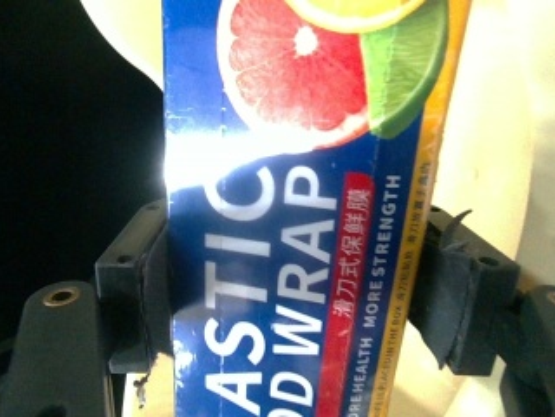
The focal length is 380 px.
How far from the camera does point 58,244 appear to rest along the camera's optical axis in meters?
0.80

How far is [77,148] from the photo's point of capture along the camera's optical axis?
77.1cm

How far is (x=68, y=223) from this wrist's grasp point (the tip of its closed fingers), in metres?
0.83

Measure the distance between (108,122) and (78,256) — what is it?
31.3 centimetres

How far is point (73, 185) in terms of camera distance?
785 mm

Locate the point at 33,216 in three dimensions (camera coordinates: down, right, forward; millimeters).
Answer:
(16, -515, 757)

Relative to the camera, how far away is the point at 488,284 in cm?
7.2

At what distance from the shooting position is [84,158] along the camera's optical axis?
782 mm

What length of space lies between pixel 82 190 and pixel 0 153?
0.546 ft

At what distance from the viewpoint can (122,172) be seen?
2.679 feet

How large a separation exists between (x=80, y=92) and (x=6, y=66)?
0.440 feet

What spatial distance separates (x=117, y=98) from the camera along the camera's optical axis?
30.60 inches

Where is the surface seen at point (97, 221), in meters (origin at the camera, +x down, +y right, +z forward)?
(0.030, -0.410, 0.831)

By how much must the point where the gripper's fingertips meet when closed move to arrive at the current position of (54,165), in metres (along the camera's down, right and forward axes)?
(-0.096, -0.469, 0.644)

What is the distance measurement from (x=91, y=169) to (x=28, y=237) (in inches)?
7.61

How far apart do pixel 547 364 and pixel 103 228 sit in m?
0.90

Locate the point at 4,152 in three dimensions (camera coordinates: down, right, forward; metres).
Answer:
(-0.111, -0.535, 0.696)

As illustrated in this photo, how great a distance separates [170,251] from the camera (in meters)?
0.08

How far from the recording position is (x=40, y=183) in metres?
0.75
